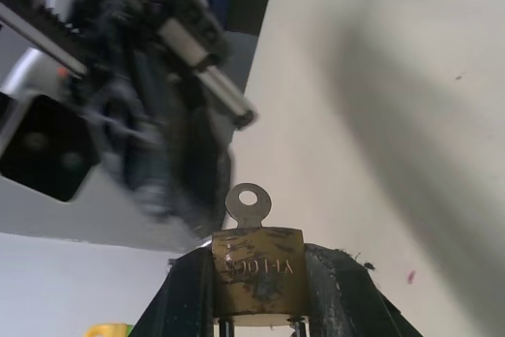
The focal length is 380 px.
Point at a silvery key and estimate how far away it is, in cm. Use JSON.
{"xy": [248, 202], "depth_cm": 10.4}
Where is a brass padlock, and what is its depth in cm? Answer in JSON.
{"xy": [257, 272], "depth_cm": 8.6}
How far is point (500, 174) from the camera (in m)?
0.131
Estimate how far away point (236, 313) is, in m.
0.085
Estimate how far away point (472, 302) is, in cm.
13.6
